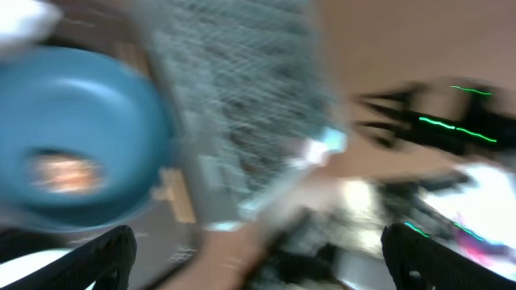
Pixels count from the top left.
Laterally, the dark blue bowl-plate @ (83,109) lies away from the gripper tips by 8.7 inches to the left.
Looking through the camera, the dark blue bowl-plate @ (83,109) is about 12.8 inches away.
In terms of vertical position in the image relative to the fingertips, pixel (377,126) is further up.
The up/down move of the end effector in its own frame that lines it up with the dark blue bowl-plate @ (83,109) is 1.2 inches down.
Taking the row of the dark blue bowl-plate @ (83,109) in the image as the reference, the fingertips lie below it.
